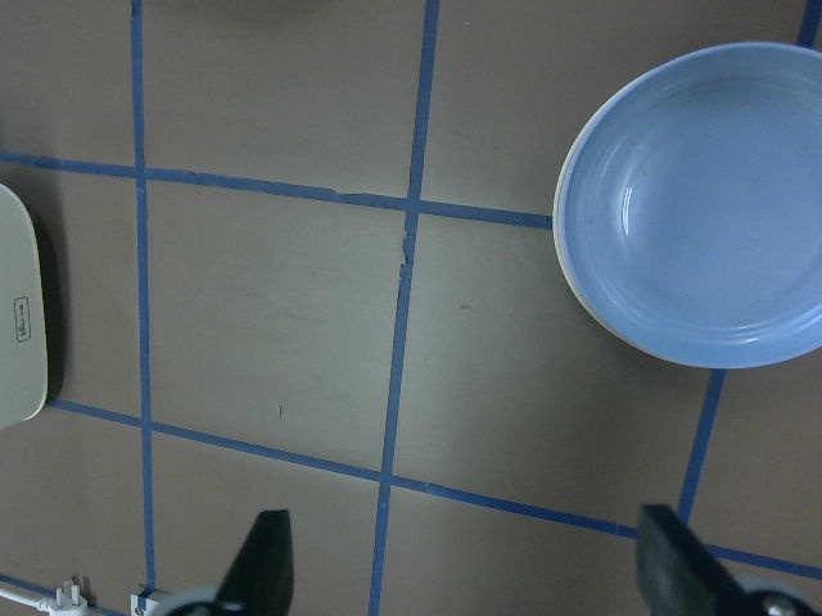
The forward distance from the fingertips along the tool axis to the blue plate at pixel <689, 199> is 261 millimeters.
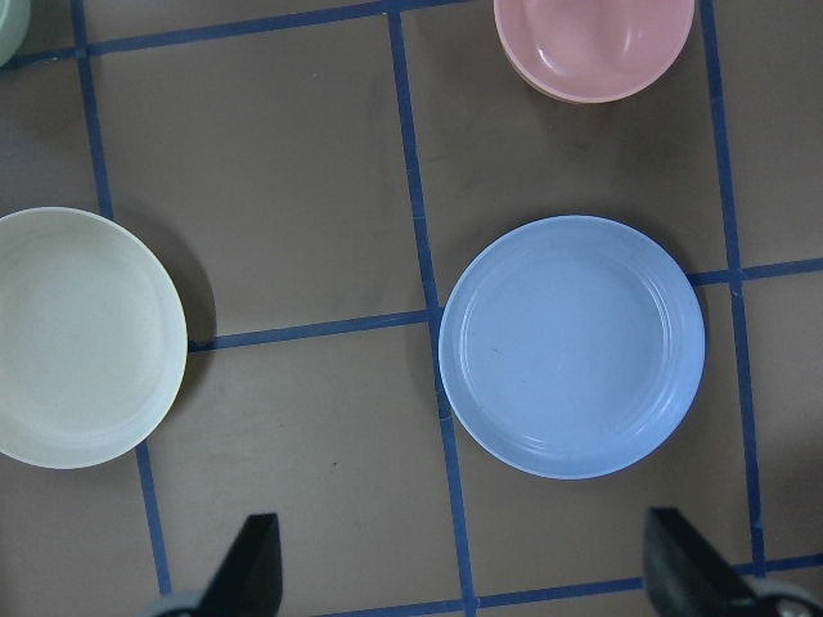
The forward distance from the fingertips along the tool axis to the pink plate at pixel <581, 50> is 318 millimeters.
